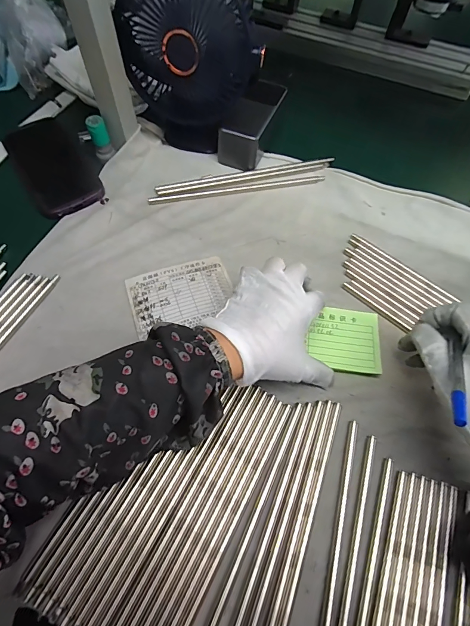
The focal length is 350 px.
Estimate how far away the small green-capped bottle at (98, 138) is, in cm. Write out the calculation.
Endpoints: (91, 115), (108, 160)
True span ≈ 5.9 cm
Span in the image = √((108 - 91)² + (160 - 115)²) = 48 px
Distance = focal length × true span / span in the image = 350 × 5.9 / 48 = 43.0 cm
